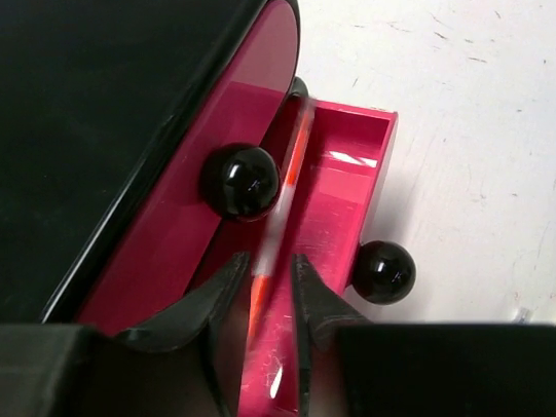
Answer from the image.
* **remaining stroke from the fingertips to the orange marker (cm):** 4.2
